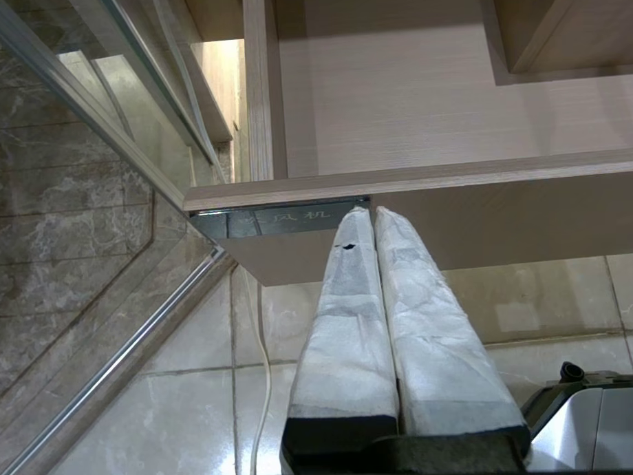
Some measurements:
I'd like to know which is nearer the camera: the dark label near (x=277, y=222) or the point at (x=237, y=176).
That's the dark label near (x=277, y=222).
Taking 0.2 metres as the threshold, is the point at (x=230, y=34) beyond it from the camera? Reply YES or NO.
YES.
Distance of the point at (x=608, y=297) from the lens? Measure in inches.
It's 26 inches away.
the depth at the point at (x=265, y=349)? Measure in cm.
It's roughly 64 centimetres from the lens.
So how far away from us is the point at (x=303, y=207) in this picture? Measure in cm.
Around 24 centimetres.
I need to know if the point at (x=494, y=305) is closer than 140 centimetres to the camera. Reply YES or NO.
YES.
